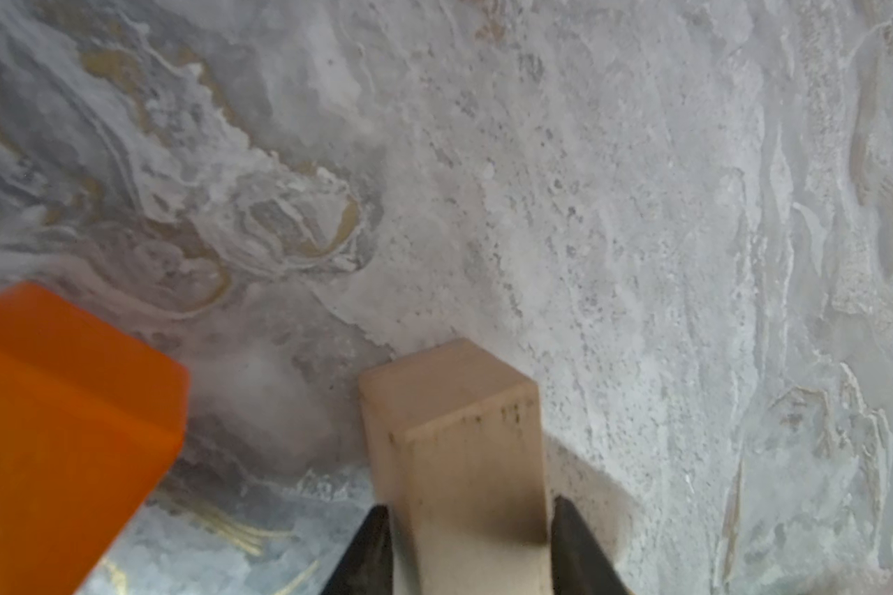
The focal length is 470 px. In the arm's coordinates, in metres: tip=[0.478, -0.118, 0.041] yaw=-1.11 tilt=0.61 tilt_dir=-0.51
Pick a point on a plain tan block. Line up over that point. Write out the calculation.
Plain tan block: pixel (459, 465)
Spot straight below the gripper: (472, 520)
Error right in the image ~ -0.006 m
Error up in the image ~ 0.017 m
Image right, in the arm's axes = (cos(yaw), sin(yaw)) = (cos(-1.11), sin(-1.11)) = (0.445, -0.896)
Image up, in the arm's axes = (-sin(yaw), cos(yaw)) = (0.896, 0.445)
Move = error right * image right + error up * image up = -0.006 * (0.445, -0.896) + 0.017 * (0.896, 0.445) = (0.013, 0.013) m
Goal = tip + move = (0.478, -0.118) + (0.013, 0.013) = (0.491, -0.105) m
Length of the move = sqrt(0.013**2 + 0.013**2) = 0.018 m
Lined up before the move (within 0.02 m)? 0.018 < 0.02, so yes
